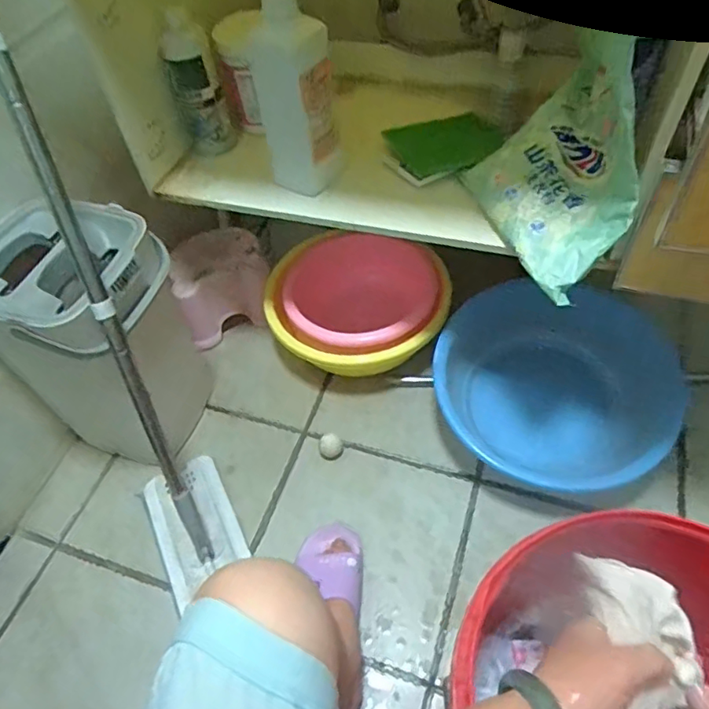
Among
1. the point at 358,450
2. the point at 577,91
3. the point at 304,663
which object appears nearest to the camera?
the point at 304,663

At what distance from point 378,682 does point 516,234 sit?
0.60 m

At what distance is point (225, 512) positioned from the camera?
872 mm

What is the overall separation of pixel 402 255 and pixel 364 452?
46.1cm

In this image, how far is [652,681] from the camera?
355mm

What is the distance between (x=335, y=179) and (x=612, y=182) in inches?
13.85

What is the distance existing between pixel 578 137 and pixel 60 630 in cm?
97.5

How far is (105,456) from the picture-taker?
3.197 ft

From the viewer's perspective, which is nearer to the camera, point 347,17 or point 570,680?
point 570,680

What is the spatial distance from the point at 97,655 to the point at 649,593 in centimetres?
76.4

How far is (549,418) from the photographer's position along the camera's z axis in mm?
921

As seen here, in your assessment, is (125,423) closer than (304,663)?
No

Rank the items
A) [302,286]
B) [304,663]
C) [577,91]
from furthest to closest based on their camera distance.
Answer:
[302,286], [577,91], [304,663]

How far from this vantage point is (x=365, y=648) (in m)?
0.76

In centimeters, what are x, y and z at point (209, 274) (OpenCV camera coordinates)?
(-27.5, -15.1, 105.3)

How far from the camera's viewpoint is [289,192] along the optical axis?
773 millimetres

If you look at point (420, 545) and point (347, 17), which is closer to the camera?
point (420, 545)

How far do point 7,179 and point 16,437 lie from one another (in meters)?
0.41

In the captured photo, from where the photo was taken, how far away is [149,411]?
0.73m

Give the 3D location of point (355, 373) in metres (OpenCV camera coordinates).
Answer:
(0.002, 0.034, 0.993)

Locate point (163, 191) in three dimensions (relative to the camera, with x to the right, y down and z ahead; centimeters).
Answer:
(-27.2, -23.3, 79.2)

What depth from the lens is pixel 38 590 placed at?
83.3 cm

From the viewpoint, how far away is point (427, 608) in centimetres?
78.1
